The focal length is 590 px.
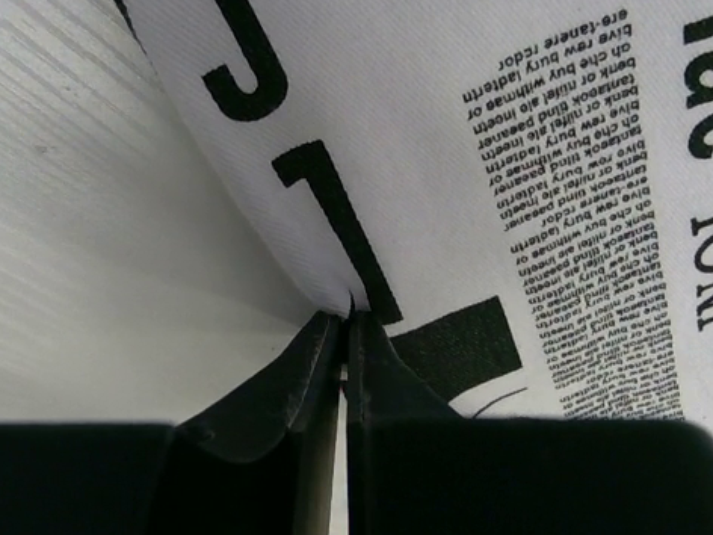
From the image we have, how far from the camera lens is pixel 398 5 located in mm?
110

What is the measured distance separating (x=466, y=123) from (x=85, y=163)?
0.256 feet

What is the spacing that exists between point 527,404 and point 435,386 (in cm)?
3.4

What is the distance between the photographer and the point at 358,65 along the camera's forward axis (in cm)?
11.5

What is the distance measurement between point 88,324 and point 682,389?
17.8 cm

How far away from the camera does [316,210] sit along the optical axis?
13.2 cm

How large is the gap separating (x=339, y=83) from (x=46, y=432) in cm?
9.6

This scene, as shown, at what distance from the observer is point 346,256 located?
0.140 meters

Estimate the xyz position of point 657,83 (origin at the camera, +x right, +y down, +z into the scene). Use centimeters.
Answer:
(6.7, -4.1, 12.7)

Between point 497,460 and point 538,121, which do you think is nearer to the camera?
point 497,460

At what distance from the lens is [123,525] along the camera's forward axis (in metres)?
0.030

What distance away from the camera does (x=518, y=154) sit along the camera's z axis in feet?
0.431

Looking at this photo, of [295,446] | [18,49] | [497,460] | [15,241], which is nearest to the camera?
[497,460]

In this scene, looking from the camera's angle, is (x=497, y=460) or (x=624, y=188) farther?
(x=624, y=188)

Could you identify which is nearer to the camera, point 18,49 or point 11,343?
point 18,49

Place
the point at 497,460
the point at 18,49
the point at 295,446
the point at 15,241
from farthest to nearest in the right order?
the point at 15,241 > the point at 18,49 > the point at 295,446 > the point at 497,460

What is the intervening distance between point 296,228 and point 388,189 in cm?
2.3

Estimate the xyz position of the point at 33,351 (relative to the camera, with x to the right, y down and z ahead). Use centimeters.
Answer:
(-7.5, 2.0, 13.9)

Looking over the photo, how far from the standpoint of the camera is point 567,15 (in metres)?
0.116

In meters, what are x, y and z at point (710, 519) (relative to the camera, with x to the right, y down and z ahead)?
(0.018, 0.013, 0.030)

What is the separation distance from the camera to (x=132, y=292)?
0.441ft

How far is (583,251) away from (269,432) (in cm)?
10.6

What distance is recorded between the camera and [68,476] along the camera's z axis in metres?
0.032
